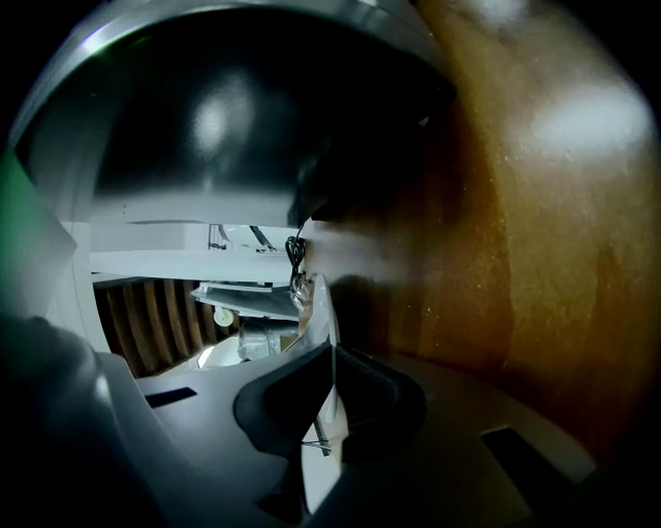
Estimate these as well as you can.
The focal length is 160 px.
> How far does the camera sit from the spot at (x=238, y=276)? Tell me briefly.
Maybe 1.079 meters.
> So how far away from us is the spot at (x=203, y=345) in this picture? Tell me briefly.
Roughly 2.223 meters from the viewpoint.
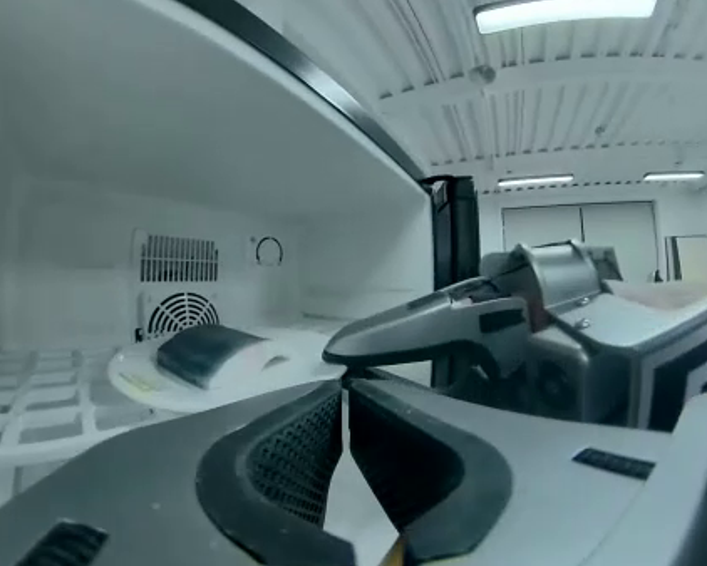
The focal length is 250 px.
> How far does the camera sit from the spot at (x=456, y=114)? Tell me briefly.
Maybe 2.949 meters.
> So how far away from us is the spot at (x=404, y=56) in this picture? Tell me briefly.
Roughly 1.971 meters from the viewpoint.
